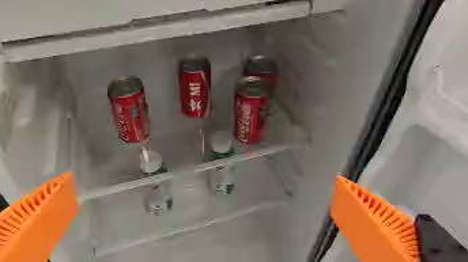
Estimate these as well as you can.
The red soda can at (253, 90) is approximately 5 centimetres in width.
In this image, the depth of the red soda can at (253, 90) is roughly 50 centimetres.
